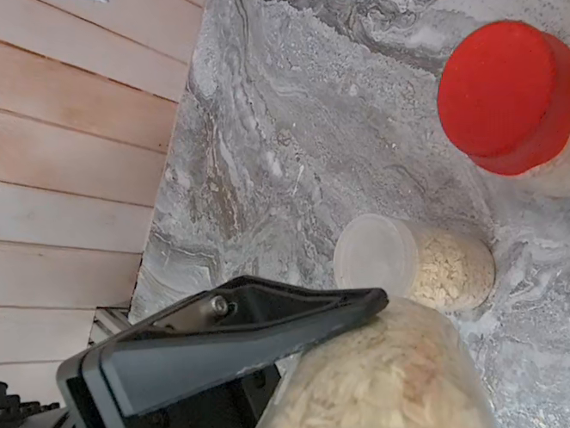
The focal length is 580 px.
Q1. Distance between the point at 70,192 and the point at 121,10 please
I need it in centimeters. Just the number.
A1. 21.1

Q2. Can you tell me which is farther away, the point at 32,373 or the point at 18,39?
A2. point at 32,373

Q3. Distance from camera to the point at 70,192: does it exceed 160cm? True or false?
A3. false

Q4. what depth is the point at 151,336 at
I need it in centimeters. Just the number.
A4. 16.9

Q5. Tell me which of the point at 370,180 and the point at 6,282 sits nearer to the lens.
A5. point at 370,180

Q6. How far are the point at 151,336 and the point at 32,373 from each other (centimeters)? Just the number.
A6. 70.3

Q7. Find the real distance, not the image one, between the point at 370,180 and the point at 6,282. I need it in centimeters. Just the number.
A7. 47.9

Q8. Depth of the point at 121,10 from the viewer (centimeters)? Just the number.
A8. 73.3

